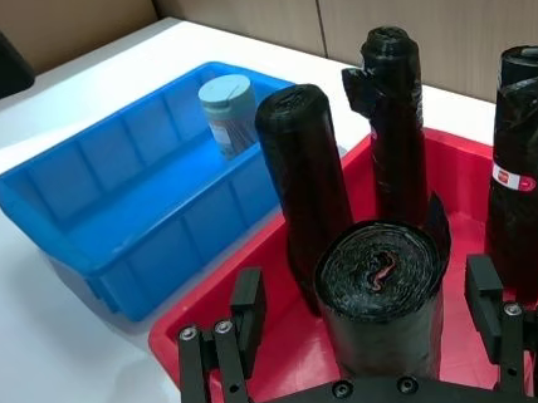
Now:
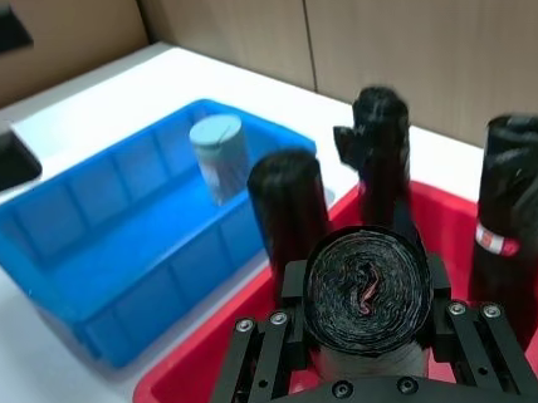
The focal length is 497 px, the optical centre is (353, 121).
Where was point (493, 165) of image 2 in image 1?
[507, 94]
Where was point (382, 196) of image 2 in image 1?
[395, 141]
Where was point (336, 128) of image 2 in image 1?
[344, 71]
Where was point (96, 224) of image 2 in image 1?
[110, 187]
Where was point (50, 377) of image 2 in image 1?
[70, 330]
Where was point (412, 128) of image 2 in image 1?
[424, 81]
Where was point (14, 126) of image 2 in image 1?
[32, 99]
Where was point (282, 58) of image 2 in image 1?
[290, 23]
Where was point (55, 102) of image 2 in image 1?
[67, 76]
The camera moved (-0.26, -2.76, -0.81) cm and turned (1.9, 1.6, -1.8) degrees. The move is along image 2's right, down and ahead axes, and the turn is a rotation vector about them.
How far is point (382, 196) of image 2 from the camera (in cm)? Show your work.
Same point in image 1: (395, 141)
Lens distortion: small
Without the rotation = (395, 141) rotated by (-1.9, -1.6, 1.8) degrees = (380, 159)
Shift in y = 159 − 196 = -37 px
Pixels from centre = 159 − 121 = 38 px
Depth = (focal length × move down − pixels from centre × move ahead) / shift = (497 × (-2.76) − 38 × (-0.81)) / (-37) = (-1371.72 − (-30.78)) / (-37) = -1340.94 / (-37) = 36.2 cm
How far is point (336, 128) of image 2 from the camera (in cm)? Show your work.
Same point in image 1: (344, 71)
Lens distortion: small
Without the rotation = (344, 71) rotated by (-1.9, -1.6, 1.8) degrees = (331, 87)
Shift in y = 87 − 128 = -41 px
Pixels from centre = 87 − 121 = -34 px
Depth = (focal length × move down − pixels from centre × move ahead) / shift = (497 × (-2.76) − (-34) × (-0.81)) / (-41) = (-1371.72 − 27.54) / (-41) = -1399.26 / (-41) = 34.1 cm
